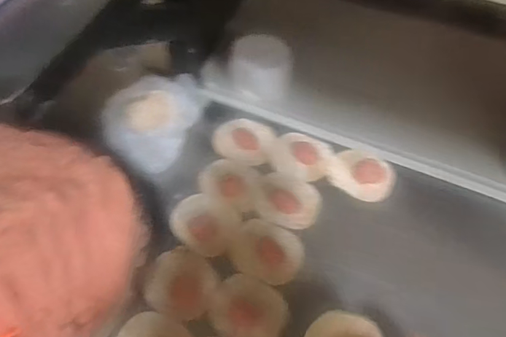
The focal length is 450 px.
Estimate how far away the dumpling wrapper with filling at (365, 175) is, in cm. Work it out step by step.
Edge pixels: (330, 161), (392, 189)
True size ~ 9.4 cm
Size in pixels = sqrt((392 - 330)**2 + (189 - 161)**2) = 68 px
Depth = focal length * true size / size in pixels = 450 * 9.4 / 68 = 62.2 cm
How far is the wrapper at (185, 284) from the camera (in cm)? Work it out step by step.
Edge pixels: (149, 268), (211, 298)
True size ~ 8.1 cm
Size in pixels = sqrt((211 - 149)**2 + (298 - 268)**2) = 69 px
Depth = focal length * true size / size in pixels = 450 * 8.1 / 69 = 52.8 cm
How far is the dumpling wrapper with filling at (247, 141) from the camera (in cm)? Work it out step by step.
Edge pixels: (214, 131), (269, 148)
True size ~ 8.3 cm
Size in pixels = sqrt((269 - 214)**2 + (148 - 131)**2) = 58 px
Depth = focal length * true size / size in pixels = 450 * 8.3 / 58 = 64.4 cm
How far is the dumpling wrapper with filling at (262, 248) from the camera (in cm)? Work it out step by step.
Edge pixels: (235, 235), (302, 263)
True size ~ 9.2 cm
Size in pixels = sqrt((302 - 235)**2 + (263 - 235)**2) = 73 px
Depth = focal length * true size / size in pixels = 450 * 9.2 / 73 = 56.7 cm
